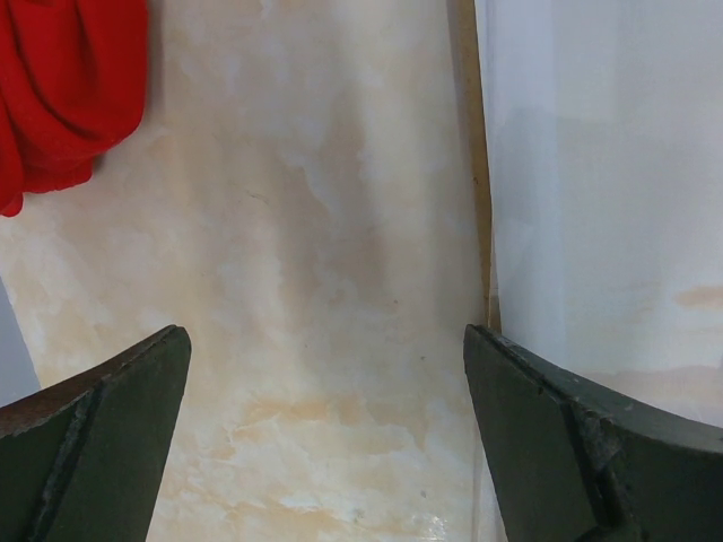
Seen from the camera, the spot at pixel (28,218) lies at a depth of 202 mm.
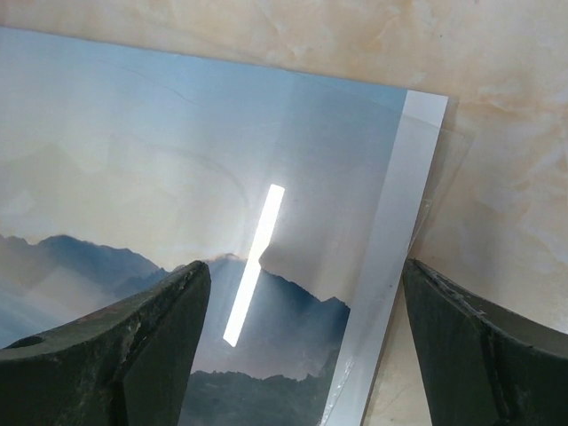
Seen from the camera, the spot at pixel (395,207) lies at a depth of 153 mm.
